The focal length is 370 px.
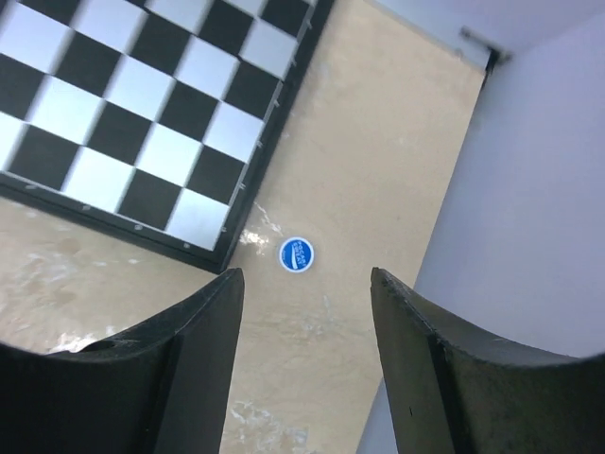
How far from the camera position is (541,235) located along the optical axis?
0.274 meters

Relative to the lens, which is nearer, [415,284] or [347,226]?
[347,226]

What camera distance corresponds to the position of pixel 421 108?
0.349 m

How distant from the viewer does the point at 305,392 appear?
1.044ft

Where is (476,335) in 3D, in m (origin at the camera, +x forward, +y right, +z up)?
(0.080, 0.036, -0.022)

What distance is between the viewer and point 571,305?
233 mm

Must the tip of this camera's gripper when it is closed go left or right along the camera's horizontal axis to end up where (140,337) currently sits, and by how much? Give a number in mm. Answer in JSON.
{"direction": "left", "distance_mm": 36}

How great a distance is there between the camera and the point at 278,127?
0.290 meters

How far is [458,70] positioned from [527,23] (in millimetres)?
70

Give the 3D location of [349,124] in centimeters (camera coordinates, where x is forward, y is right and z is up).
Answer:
(32.8, 3.5, 9.6)

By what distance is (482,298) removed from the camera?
302mm

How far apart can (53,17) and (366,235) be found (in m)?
0.279

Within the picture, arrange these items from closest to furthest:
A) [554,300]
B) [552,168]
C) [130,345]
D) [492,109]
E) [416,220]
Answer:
[130,345] → [554,300] → [552,168] → [416,220] → [492,109]

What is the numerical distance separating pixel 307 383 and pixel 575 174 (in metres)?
0.265

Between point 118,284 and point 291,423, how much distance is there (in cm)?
18.2

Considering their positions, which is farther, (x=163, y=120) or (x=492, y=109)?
(x=492, y=109)

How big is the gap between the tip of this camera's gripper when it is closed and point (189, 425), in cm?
7.4

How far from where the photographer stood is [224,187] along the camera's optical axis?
10.94 inches

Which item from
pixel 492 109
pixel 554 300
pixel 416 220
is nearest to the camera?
pixel 554 300

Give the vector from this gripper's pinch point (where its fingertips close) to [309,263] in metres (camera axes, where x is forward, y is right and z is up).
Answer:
(0.163, 0.001, -0.008)

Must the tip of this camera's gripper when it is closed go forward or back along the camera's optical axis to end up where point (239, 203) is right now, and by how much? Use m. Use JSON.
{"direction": "forward", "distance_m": 0.132}

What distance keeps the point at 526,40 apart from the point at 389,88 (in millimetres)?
152

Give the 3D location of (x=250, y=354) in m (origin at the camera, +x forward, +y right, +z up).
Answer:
(0.305, -0.049, -0.100)

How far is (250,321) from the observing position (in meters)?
0.305

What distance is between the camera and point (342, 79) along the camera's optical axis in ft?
1.070

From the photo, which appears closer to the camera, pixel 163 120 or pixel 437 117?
pixel 163 120

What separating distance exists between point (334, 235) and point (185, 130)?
146mm
